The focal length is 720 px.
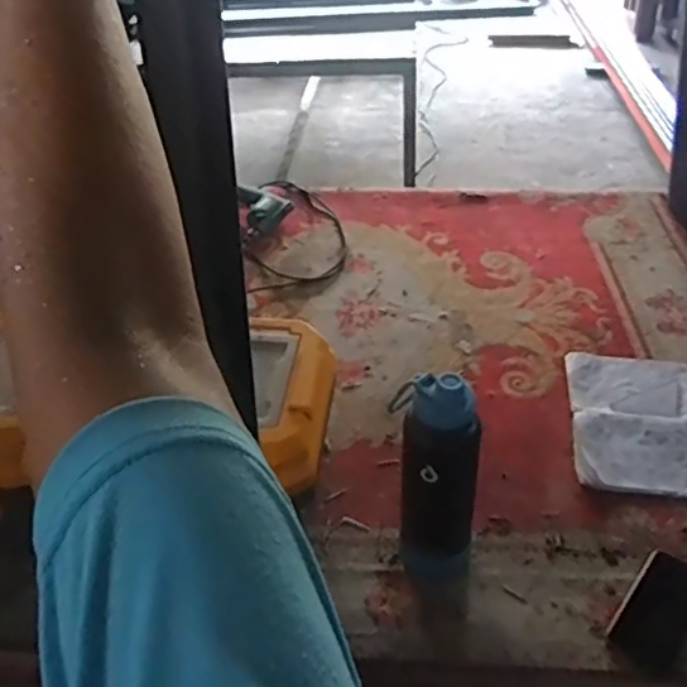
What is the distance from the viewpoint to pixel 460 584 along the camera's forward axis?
3.059ft

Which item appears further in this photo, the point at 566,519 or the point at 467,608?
the point at 566,519

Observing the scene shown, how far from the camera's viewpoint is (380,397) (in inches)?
47.30

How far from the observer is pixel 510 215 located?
1654mm

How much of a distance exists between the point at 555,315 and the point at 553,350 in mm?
101

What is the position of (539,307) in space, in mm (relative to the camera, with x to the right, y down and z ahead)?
(376, -70, 1372)

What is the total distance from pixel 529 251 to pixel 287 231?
53.9 cm

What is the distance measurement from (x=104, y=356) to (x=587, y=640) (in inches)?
31.05

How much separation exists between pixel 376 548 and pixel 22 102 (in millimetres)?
821

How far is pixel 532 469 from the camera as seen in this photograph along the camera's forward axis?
107.4 cm

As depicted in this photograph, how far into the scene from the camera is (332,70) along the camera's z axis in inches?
99.79

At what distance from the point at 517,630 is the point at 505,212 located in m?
1.04

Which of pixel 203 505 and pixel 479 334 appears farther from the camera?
pixel 479 334

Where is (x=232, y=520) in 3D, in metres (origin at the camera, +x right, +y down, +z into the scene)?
(-0.032, 0.052, 0.213)

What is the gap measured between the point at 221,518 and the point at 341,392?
3.274 ft

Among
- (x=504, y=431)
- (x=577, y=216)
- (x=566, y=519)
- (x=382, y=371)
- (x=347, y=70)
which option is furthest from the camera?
(x=347, y=70)

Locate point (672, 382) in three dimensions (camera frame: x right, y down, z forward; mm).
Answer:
(547, 63, 1199)

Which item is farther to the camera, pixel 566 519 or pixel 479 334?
pixel 479 334

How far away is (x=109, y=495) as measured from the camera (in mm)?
212

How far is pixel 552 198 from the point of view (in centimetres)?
169.7

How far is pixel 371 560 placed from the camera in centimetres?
96.4

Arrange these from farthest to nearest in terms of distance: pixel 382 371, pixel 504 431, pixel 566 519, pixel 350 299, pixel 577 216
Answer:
pixel 577 216
pixel 350 299
pixel 382 371
pixel 504 431
pixel 566 519

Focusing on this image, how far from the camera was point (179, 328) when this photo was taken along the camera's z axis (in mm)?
272
